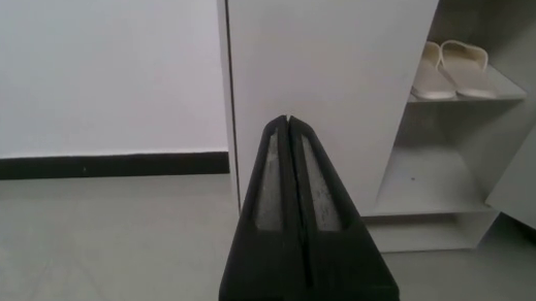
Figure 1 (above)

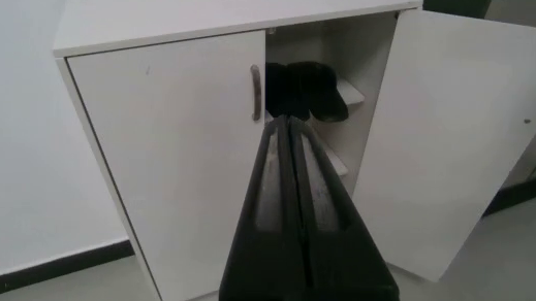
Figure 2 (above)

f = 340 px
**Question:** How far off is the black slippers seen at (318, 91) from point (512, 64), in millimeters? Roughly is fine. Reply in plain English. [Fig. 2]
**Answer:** Close to 290 mm.

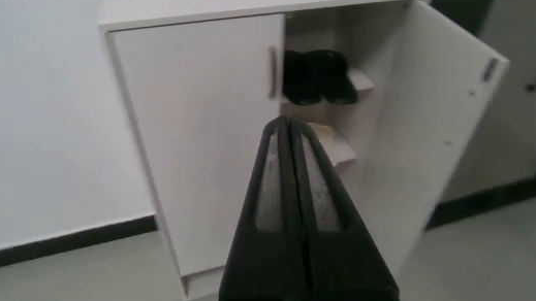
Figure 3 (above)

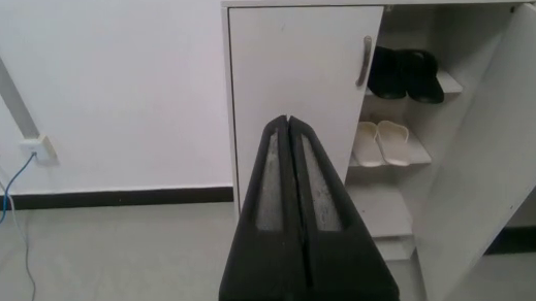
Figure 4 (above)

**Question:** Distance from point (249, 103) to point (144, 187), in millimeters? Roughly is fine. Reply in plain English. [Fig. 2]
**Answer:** About 196 mm.

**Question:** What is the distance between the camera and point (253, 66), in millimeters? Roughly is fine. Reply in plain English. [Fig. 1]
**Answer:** Somewhere near 393 mm.

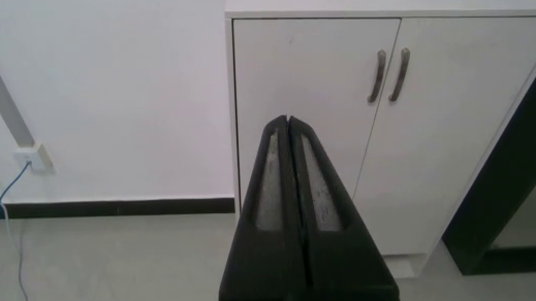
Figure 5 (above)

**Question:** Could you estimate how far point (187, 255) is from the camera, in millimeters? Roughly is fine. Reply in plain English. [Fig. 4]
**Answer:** Around 979 mm.

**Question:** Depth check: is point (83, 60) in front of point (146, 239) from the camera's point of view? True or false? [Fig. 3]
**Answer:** True

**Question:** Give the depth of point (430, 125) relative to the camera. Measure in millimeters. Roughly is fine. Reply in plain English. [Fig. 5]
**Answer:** Looks like 588 mm.

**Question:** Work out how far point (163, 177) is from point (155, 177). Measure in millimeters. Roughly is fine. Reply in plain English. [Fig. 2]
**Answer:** Straight line: 12 mm.

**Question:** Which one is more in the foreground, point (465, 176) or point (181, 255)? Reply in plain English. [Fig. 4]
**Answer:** It looks like point (465, 176) is nearer.

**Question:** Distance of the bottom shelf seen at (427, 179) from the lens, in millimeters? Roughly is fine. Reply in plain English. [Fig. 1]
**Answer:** I'd estimate 669 mm.

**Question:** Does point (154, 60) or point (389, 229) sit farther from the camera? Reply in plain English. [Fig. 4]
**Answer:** Point (389, 229), by depth.

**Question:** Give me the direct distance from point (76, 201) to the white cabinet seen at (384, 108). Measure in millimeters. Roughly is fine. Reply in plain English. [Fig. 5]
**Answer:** They're about 916 mm apart.

